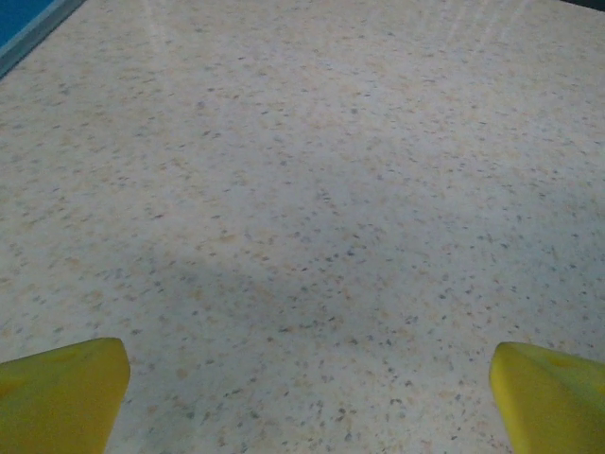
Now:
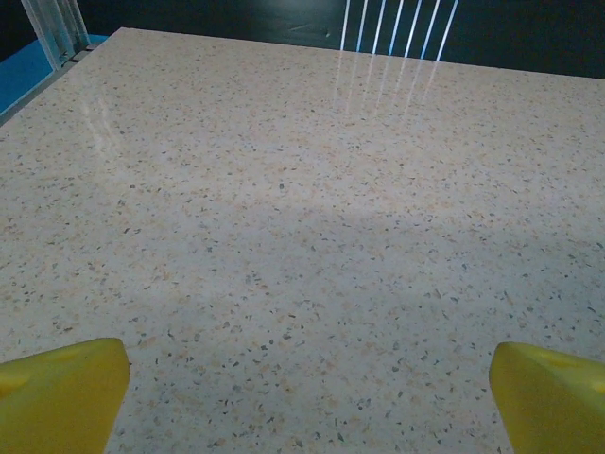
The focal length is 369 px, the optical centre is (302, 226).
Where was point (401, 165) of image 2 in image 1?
[473, 107]
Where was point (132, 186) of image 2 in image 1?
[211, 89]
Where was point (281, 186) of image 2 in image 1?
[353, 111]
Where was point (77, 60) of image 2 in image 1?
out of view
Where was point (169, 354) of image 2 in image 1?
[247, 251]
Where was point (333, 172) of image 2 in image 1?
[405, 104]
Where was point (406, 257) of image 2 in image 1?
[466, 200]
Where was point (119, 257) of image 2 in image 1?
[201, 158]
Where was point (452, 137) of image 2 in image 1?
[530, 85]
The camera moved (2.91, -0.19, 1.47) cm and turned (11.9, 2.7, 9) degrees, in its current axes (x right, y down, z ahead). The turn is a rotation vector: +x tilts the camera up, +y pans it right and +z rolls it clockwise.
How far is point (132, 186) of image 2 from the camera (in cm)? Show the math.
In image 1: (211, 89)
Lens distortion: small
Corrected for the turn = (211, 89) rotated by (-11.9, -2.7, -9) degrees = (183, 186)
Disparity in x = 183 - 132 = 51 px
Pixels from centre = 183 - 302 = -119 px
Depth = (focal length · move right - pixels from centre · move ahead) / disparity = (369 · 2.91 - (-119) · 1.47) / 51 = (1073.79 - (-174.93)) / 51 = 1248.72 / 51 = 24.5 cm
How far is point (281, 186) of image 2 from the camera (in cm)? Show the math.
In image 1: (353, 111)
Lens distortion: small
Corrected for the turn = (353, 111) rotated by (-11.9, -2.7, -9) degrees = (322, 186)
Disparity in x = 322 - 281 = 41 px
Pixels from centre = 322 - 302 = 20 px
Depth = (focal length · move right - pixels from centre · move ahead) / disparity = (369 · 2.91 - 20 · 1.47) / 41 = (1073.79 - 29.4) / 41 = 1044.39 / 41 = 25.5 cm
